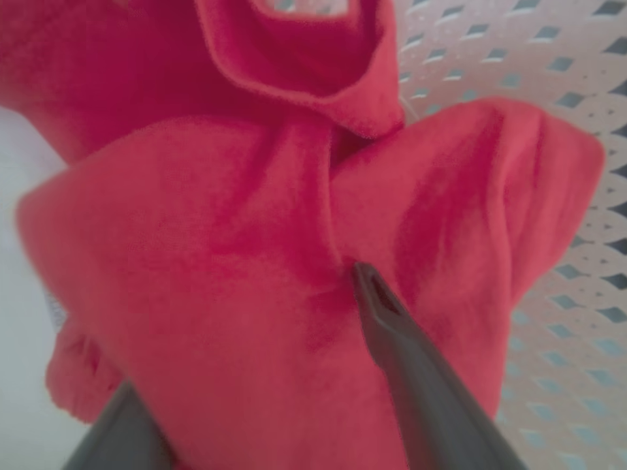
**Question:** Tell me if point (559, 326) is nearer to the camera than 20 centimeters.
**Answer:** yes

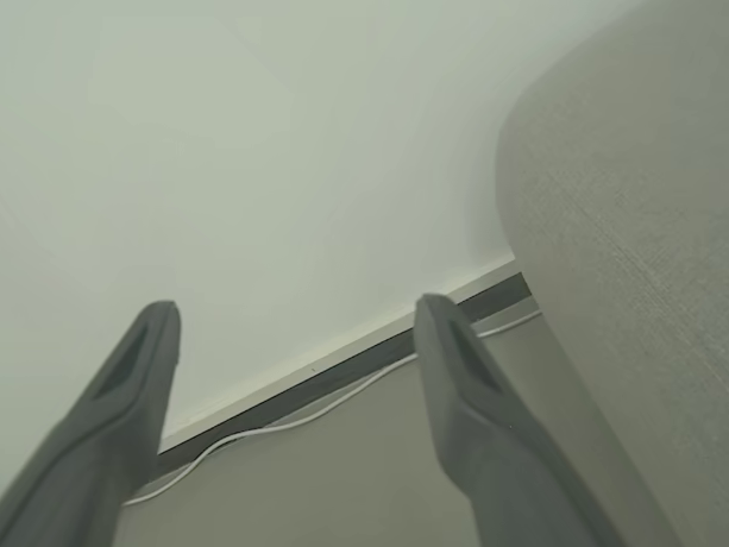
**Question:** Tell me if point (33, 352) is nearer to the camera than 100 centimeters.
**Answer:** yes

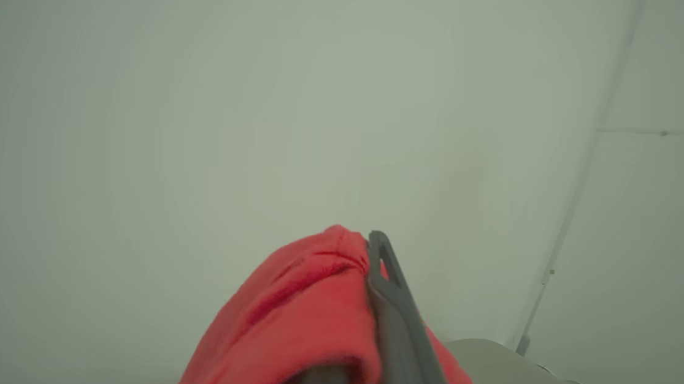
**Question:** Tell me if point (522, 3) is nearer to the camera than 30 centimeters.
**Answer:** no

